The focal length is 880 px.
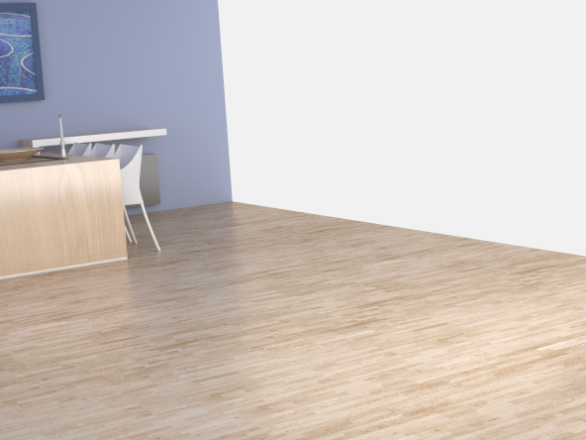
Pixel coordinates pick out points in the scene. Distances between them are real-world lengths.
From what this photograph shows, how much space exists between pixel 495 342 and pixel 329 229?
3.29 m

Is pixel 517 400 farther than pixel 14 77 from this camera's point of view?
No

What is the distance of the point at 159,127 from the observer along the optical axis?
8.72 metres

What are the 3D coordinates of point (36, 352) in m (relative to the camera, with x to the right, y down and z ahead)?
(-1.17, 0.60, 3.96)

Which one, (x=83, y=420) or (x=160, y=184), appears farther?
(x=160, y=184)

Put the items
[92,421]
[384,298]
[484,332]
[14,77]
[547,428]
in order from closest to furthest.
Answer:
[547,428] → [92,421] → [484,332] → [384,298] → [14,77]

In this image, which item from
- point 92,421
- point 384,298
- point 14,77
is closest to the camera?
point 92,421

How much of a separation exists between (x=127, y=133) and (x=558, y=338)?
17.1 feet

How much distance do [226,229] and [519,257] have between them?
8.75 feet

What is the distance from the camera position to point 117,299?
16.2 feet

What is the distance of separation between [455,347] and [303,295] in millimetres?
1232

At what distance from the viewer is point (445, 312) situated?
4.27 m

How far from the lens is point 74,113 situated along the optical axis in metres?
8.25

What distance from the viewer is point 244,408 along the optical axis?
3.12 metres

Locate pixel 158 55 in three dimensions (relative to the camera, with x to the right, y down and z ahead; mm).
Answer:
(-1341, -1639, 8642)

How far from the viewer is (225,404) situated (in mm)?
3165

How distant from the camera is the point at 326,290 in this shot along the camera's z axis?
486 centimetres

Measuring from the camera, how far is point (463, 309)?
4.30 metres

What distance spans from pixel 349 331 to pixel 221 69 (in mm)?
5488

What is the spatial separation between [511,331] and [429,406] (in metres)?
0.98

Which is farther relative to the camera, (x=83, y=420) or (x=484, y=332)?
(x=484, y=332)

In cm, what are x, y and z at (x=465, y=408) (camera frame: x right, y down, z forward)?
(57, 63, 302)

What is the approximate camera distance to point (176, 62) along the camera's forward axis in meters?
8.75
